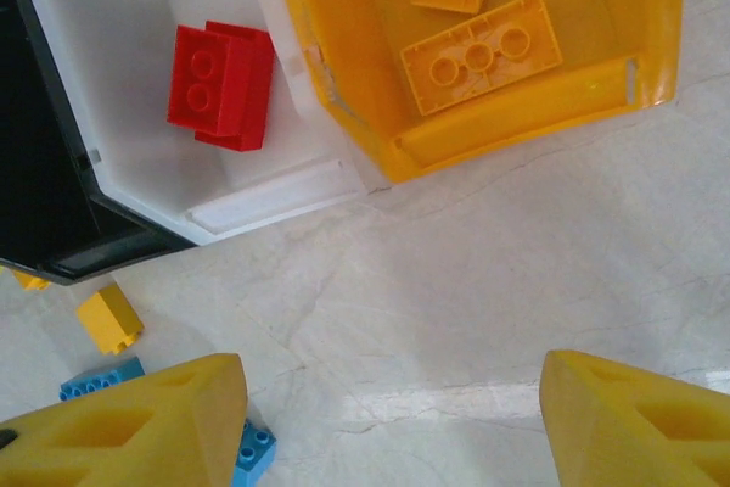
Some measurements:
Sorting detections by x ascending, would the square blue brick at (93,380) come before or after an object sitting exactly at the image centre? Answer: before
In the picture, is moving to the small yellow brick at (110,319) from the centre a move towards or away from the right edge? Answer: away from
To push the square blue brick at (93,380) off the farther of the photo's left and right edges, which side of it do I poke, left or right? Answer: left
